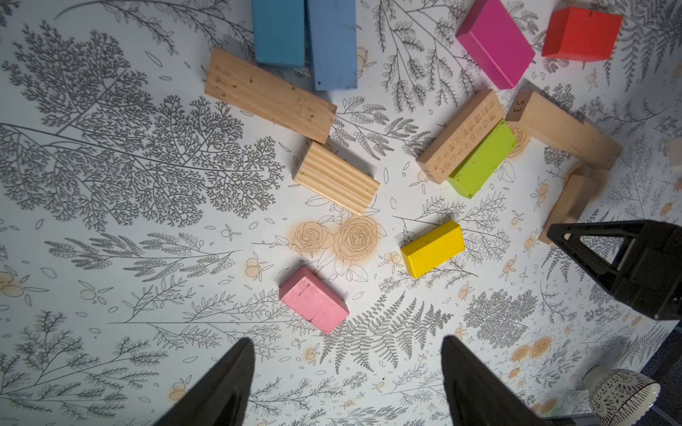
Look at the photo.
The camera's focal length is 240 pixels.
Estimate how far from the lens the pink block located at (314, 300) is. No need to be exact.
=> 20 centimetres
I need to know if the spot at (324, 362) is closer than 20 centimetres to the camera.
=> No
Estimate, in the real 3D scene, the distance from the pink block located at (314, 300) to the spot at (380, 404). No need to be exact.
=> 20 centimetres
Find the real distance, not the image one, between the spot at (311, 390) and the spot at (324, 362). No need to be exact.
=> 4 centimetres
is the spot at (311, 390) further away than 10 centimetres from cam
=> Yes
Need the closer of the spot at (418, 188) and the spot at (380, 404) to the camera.
=> The spot at (418, 188)
What's the camera's distance to the spot at (419, 109)? No need to be exact.
=> 19 centimetres
Work out which of the spot at (520, 271) and the spot at (408, 254) is closer to the camera.
=> The spot at (408, 254)
